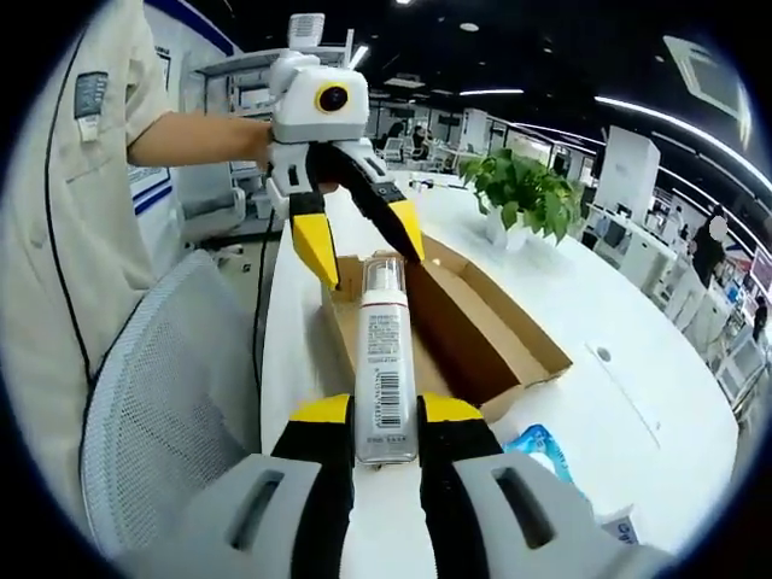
In this photo, which way should my eyes move to go from the white pump bottle near x=385, y=356 to the potted plant, left or right? right
For someone standing behind the camera and facing the same way, is the white pump bottle near x=385, y=356 to their right or left of the potted plant? left
If someone viewed this photo upside down, would the potted plant look lower than the white pump bottle near x=385, y=356 to them? yes
Ranking the objects by how close they appear to the image's bottom edge, closest first, does the potted plant rank above the white pump bottle near x=385, y=356? no
If the true camera distance of the white pump bottle near x=385, y=356 were mistakenly recorded as the distance of the potted plant, would the recorded value for the potted plant be too high or too low? too low
